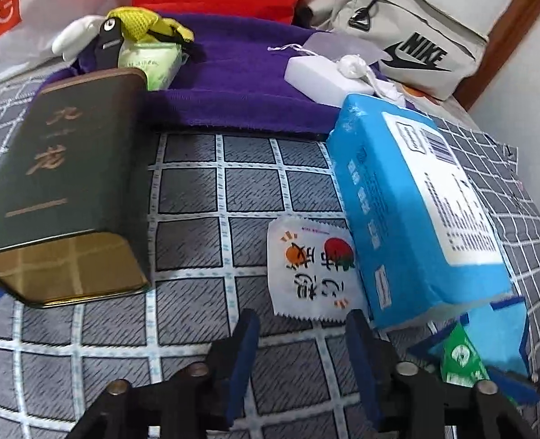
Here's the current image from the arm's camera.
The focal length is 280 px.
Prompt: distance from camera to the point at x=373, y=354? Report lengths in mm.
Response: 82 millimetres

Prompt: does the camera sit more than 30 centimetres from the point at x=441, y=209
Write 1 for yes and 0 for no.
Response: 0

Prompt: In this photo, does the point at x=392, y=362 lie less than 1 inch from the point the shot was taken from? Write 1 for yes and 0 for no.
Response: 0

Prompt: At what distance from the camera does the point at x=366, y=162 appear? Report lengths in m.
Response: 0.158 metres

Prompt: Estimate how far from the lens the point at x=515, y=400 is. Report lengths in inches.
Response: 4.2 inches

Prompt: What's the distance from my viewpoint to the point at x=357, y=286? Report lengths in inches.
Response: 6.2 inches

